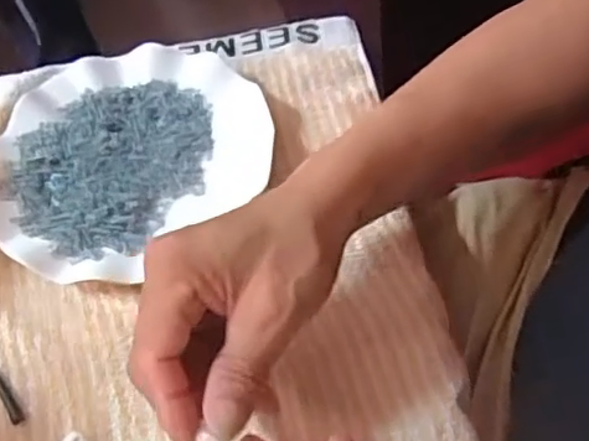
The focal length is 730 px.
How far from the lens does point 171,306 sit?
0.302m

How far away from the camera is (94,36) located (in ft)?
5.047

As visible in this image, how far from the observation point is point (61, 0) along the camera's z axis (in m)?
1.457

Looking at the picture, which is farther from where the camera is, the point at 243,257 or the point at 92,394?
the point at 92,394

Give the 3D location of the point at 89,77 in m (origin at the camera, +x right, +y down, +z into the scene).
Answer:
(-0.144, -0.101, 0.509)

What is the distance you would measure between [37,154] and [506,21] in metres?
0.300

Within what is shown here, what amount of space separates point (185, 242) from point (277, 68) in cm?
22.9

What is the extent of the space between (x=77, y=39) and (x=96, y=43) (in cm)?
4.1

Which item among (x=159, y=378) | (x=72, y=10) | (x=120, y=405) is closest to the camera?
(x=159, y=378)

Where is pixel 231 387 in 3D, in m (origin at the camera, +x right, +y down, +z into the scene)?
(-0.026, 0.070, 0.304)

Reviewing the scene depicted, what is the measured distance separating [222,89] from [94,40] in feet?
3.745

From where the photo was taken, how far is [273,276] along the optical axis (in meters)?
0.307

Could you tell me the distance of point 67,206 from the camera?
446 millimetres

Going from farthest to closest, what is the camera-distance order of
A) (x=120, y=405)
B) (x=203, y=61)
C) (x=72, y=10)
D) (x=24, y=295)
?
(x=72, y=10) > (x=203, y=61) > (x=24, y=295) > (x=120, y=405)

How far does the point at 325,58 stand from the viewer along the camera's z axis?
20.12 inches

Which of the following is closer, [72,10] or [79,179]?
[79,179]

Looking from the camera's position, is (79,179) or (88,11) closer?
(79,179)

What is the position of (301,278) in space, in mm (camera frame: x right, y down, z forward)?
(3, 25, 310)

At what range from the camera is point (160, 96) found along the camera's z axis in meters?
0.497

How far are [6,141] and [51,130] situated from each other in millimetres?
29

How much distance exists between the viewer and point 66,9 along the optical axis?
1477 millimetres

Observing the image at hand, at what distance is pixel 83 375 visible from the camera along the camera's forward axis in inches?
15.65

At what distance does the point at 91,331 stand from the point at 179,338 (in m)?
0.132
